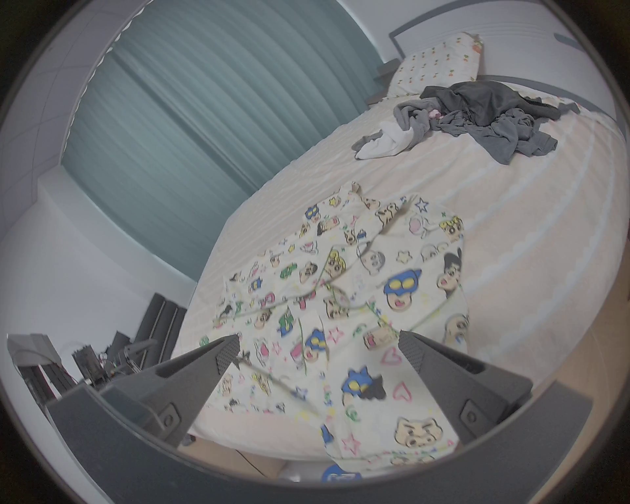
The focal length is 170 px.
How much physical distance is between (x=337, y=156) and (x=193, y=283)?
2570 mm

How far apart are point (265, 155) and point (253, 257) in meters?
1.21

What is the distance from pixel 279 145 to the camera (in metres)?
1.31

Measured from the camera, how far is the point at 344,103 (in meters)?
1.16

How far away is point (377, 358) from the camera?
0.541 feet

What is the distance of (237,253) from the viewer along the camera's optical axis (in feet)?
2.25

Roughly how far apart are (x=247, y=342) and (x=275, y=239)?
1.032ft

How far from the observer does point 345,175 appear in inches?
19.65

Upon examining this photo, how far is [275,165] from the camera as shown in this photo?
4.643 ft

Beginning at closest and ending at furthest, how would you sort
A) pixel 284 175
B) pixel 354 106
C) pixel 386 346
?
1. pixel 386 346
2. pixel 284 175
3. pixel 354 106

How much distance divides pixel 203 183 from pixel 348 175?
154.2 centimetres

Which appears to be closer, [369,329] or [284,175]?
[369,329]

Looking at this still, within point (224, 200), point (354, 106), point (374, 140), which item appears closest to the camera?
point (374, 140)

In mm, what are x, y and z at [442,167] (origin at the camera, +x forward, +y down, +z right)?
(278, -176, 266)

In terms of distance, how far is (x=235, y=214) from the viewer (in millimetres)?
1298

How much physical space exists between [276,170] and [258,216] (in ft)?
2.76

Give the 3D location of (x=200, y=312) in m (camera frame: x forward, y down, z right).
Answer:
(0.580, 0.240, -0.457)

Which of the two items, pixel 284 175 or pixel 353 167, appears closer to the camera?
pixel 353 167

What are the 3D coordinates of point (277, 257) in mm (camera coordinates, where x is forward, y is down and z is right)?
(450, 13, -100)

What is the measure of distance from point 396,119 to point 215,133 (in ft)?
4.83

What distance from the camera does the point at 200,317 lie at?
55.5 centimetres

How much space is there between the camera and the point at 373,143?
0.45m

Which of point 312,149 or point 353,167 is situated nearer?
point 353,167
